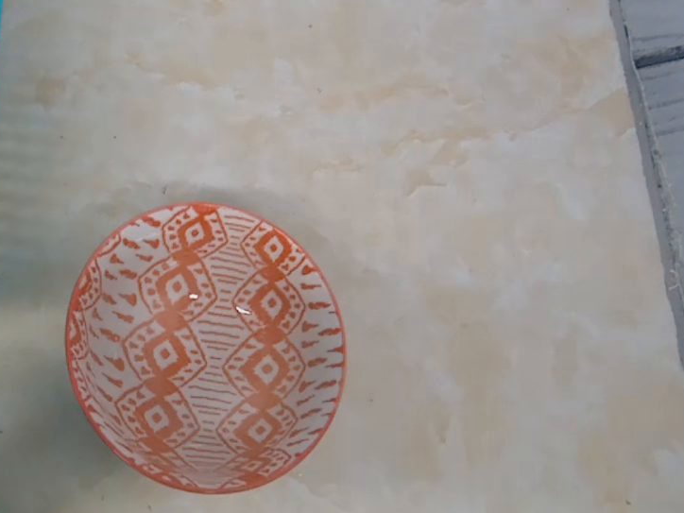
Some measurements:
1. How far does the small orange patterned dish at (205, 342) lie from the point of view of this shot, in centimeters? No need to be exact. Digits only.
29
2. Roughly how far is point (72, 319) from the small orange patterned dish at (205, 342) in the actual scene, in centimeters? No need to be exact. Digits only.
8
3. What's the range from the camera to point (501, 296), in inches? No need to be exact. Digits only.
15
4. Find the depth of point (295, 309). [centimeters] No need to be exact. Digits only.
29
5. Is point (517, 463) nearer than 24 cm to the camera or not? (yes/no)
No.
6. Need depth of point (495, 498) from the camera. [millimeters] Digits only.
332
